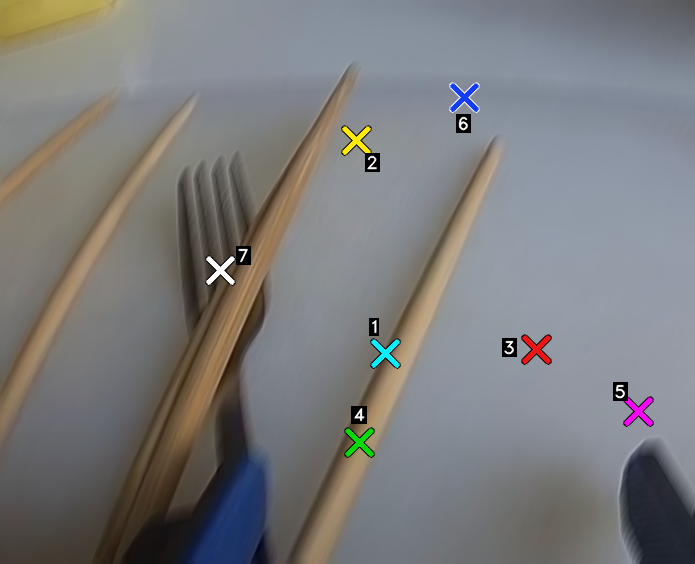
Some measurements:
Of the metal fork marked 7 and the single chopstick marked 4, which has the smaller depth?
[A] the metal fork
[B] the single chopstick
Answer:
[B]
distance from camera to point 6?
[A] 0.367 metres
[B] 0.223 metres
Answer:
[B]
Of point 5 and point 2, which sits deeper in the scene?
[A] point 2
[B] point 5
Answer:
[A]
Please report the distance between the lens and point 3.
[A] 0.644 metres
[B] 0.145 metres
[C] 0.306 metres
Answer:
[B]
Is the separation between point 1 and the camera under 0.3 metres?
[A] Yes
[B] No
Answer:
[A]
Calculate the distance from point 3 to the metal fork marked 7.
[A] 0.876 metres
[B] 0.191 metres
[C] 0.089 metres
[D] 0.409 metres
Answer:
[C]
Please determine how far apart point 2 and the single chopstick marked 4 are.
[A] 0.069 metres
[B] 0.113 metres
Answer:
[B]
